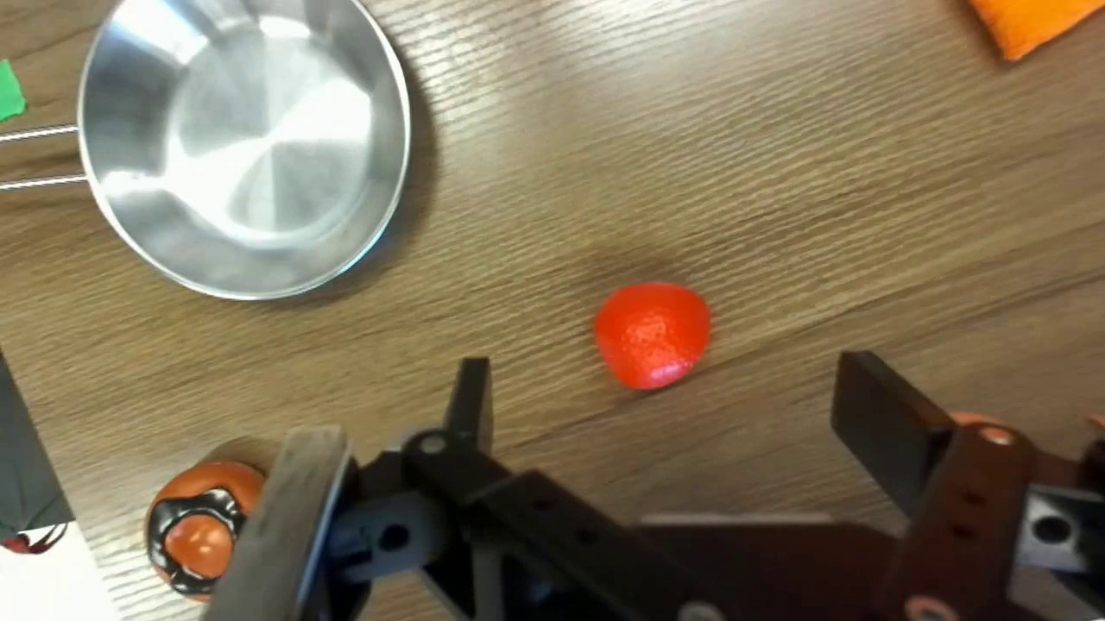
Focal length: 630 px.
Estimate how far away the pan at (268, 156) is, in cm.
26.6
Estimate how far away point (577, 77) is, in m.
0.274
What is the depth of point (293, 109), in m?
0.281
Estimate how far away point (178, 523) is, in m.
0.266
